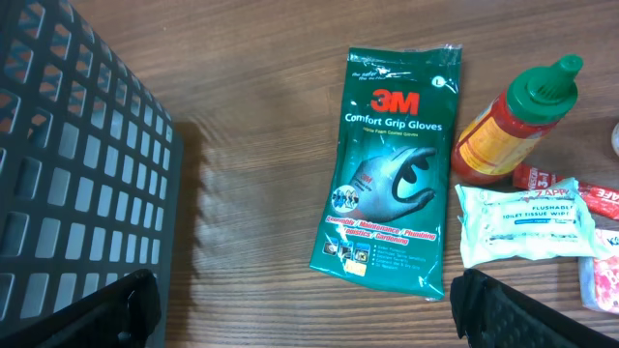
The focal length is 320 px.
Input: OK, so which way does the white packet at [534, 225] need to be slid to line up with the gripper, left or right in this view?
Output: left
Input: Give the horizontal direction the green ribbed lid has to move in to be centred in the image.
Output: left
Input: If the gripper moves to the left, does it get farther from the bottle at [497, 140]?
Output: yes
